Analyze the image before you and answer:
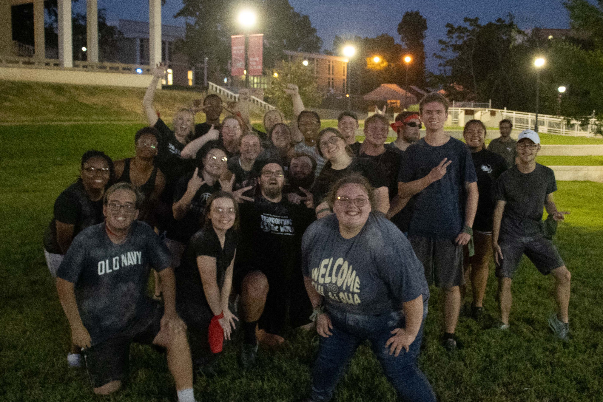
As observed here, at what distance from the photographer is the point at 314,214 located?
15.5ft

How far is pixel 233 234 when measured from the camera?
169 inches

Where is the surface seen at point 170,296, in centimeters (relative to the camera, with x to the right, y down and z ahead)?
(-95, 69, 393)

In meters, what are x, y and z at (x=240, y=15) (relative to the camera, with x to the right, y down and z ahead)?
(-1.94, -5.89, 16.99)

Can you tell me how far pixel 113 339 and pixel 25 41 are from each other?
47.5 metres

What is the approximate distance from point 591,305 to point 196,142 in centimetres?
477

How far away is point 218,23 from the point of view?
4791cm

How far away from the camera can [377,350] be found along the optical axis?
11.0 feet

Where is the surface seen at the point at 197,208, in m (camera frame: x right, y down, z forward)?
(-0.95, 0.07, 4.97)

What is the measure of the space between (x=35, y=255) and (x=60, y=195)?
4532 millimetres

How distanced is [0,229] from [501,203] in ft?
27.9

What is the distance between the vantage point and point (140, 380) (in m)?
4.26

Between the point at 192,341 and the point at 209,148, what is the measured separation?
5.87 feet

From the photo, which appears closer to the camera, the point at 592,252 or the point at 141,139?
the point at 141,139

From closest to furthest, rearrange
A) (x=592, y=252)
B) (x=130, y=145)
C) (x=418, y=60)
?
1. (x=592, y=252)
2. (x=130, y=145)
3. (x=418, y=60)

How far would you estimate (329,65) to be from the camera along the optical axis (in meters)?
71.4

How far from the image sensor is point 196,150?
19.5 feet

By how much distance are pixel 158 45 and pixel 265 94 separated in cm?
751

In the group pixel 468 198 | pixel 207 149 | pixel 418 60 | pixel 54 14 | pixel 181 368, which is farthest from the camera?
pixel 418 60

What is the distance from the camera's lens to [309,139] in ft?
19.3

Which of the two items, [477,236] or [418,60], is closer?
[477,236]

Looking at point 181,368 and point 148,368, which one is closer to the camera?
point 181,368

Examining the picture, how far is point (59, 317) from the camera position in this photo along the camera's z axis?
5646 millimetres
